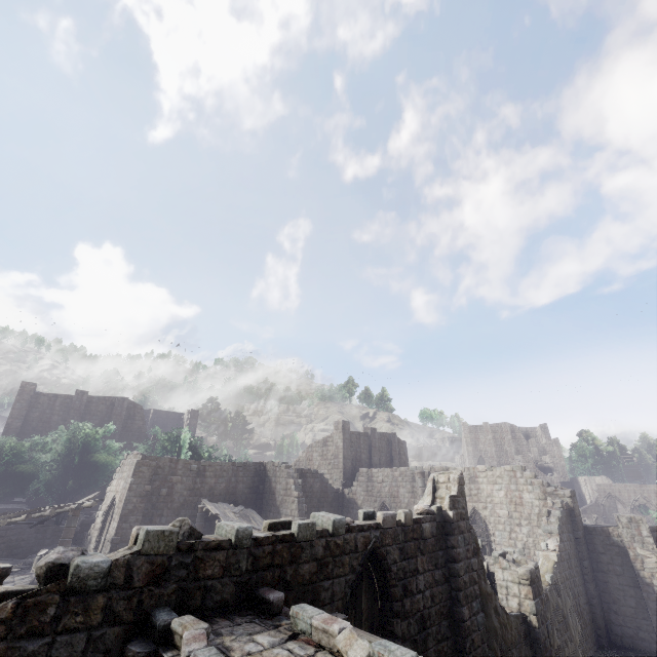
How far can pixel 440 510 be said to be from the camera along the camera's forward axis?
10859 mm

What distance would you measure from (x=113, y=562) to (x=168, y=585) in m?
0.96

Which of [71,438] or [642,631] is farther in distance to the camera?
[71,438]

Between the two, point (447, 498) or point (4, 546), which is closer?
point (447, 498)

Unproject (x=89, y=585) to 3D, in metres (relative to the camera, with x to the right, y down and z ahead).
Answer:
(-3.29, 3.55, 4.53)

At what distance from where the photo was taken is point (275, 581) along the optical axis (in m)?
6.33

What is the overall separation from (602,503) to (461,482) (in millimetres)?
63925

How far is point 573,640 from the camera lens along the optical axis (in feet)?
49.6

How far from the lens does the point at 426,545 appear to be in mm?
9891

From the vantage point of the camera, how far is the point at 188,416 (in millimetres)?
49688

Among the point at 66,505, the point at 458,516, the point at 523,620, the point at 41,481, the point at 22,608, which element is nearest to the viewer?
the point at 22,608

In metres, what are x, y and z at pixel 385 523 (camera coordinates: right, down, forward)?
(1.52, 5.18, 8.75)

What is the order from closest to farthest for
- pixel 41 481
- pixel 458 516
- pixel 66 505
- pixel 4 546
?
pixel 458 516
pixel 66 505
pixel 4 546
pixel 41 481

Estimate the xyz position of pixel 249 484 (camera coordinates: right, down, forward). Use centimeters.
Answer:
(-648, 1283, 2709)

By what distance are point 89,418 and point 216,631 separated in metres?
43.9

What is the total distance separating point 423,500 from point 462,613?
10.8ft

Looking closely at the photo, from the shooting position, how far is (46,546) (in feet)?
81.0

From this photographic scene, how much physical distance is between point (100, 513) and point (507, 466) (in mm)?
29982

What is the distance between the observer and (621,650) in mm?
17422

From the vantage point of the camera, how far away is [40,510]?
636 inches

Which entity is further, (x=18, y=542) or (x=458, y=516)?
(x=18, y=542)

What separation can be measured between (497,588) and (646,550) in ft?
18.7

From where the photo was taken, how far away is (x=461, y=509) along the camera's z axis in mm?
11312
